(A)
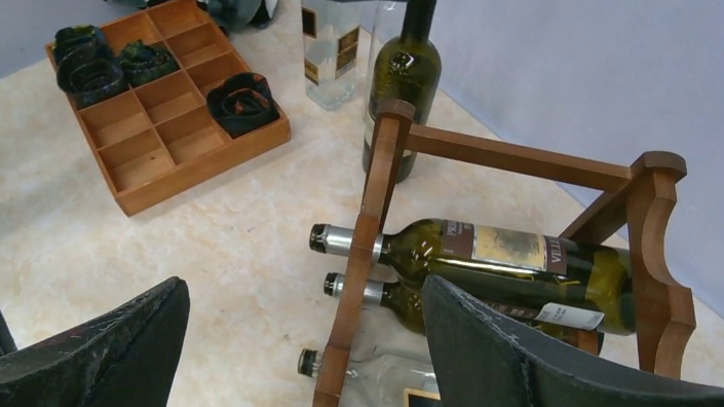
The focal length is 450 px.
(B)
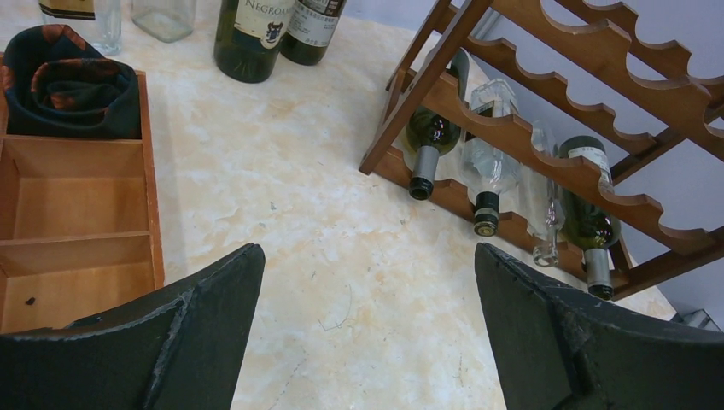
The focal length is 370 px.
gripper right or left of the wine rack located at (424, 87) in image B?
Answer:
left
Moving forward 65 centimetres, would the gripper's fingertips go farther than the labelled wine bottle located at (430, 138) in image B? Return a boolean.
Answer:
true
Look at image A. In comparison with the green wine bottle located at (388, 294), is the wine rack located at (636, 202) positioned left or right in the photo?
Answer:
right
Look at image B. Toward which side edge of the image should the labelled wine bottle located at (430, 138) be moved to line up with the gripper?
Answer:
left
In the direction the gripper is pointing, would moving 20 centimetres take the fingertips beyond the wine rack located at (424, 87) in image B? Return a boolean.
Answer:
false
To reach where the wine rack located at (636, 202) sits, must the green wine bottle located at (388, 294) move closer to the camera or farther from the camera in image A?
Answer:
closer
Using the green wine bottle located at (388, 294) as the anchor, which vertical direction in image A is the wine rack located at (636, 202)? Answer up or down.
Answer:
up
